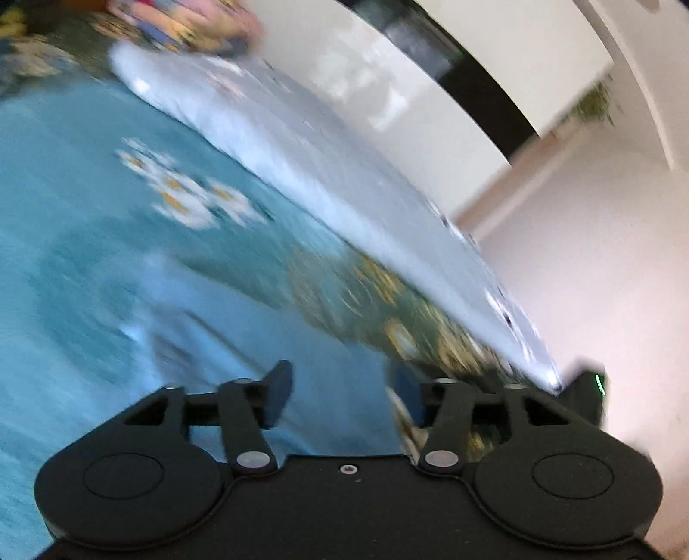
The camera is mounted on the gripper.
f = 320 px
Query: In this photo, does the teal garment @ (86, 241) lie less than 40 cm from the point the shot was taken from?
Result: Yes
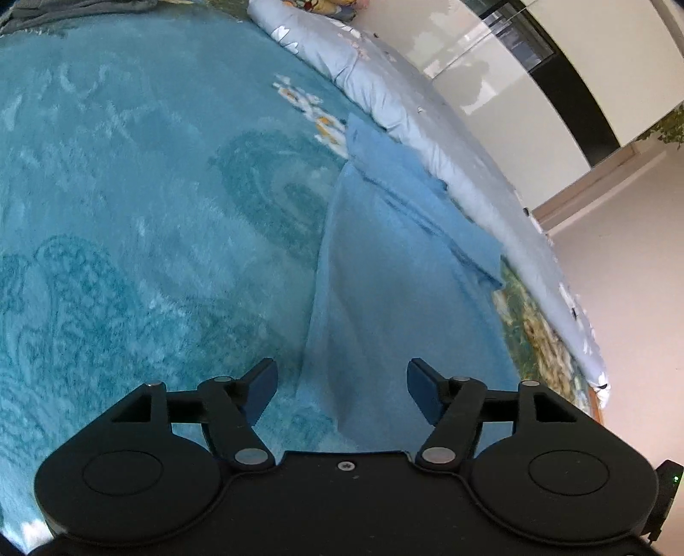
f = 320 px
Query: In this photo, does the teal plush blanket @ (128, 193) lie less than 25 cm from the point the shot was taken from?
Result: Yes
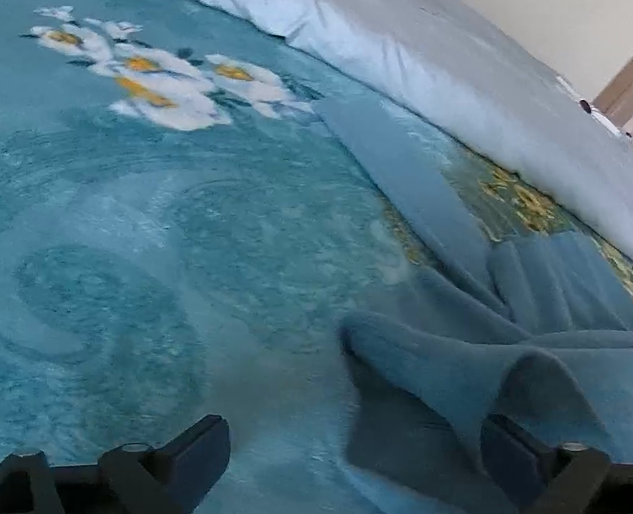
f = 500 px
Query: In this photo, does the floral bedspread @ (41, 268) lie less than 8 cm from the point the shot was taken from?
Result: No
